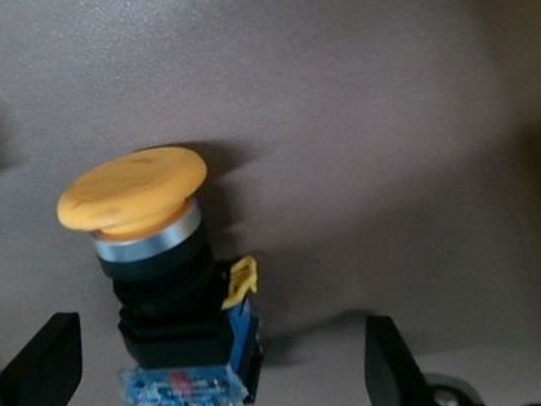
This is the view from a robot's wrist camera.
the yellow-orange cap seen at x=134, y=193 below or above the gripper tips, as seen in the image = above
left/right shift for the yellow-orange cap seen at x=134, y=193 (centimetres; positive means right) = -2.0
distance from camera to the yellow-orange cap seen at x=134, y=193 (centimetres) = 12.1
